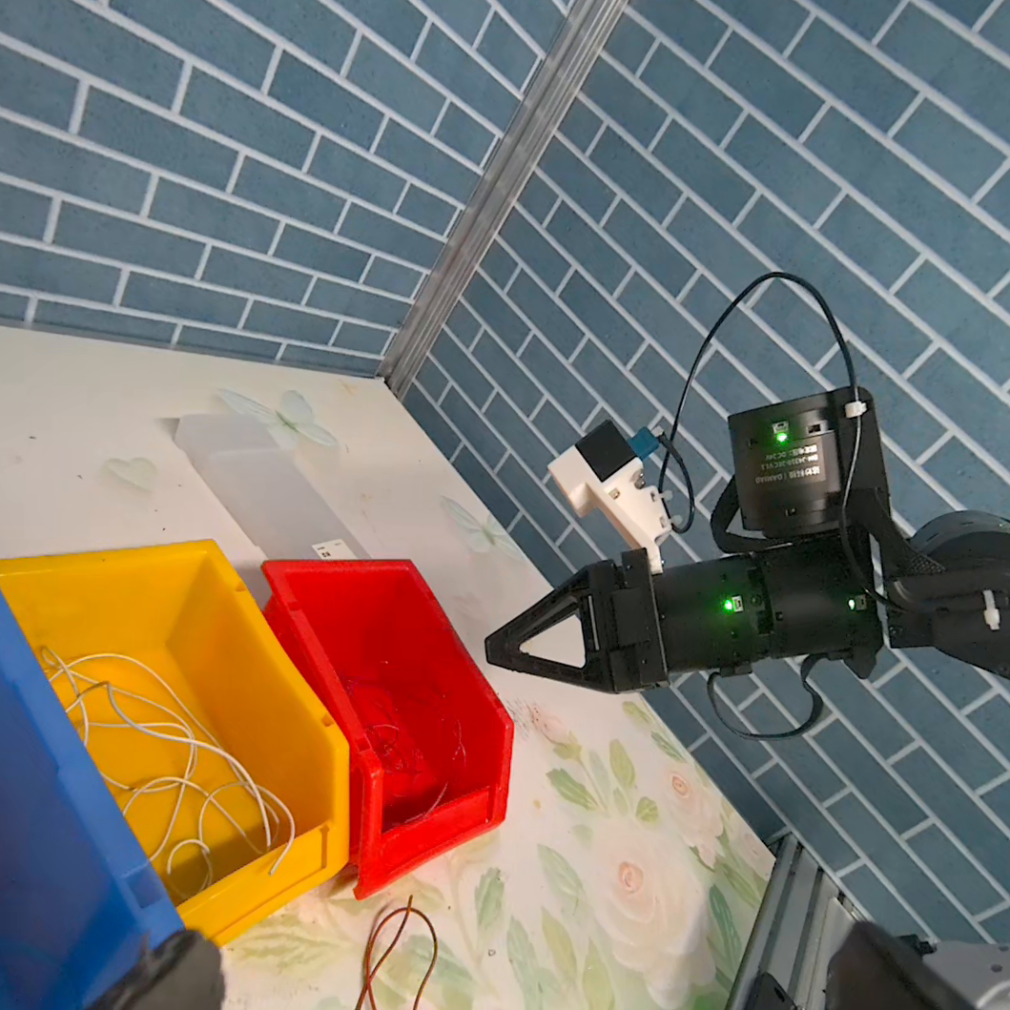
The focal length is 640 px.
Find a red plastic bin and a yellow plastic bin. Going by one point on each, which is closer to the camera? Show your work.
Red plastic bin: at (363, 628), depth ≈ 46.2 cm
Yellow plastic bin: at (159, 605), depth ≈ 35.3 cm
Comparison: 35.3 < 46.2
Closer: yellow plastic bin
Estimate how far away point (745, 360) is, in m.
0.640
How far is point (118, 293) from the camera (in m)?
0.553
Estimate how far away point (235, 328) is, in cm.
65.6
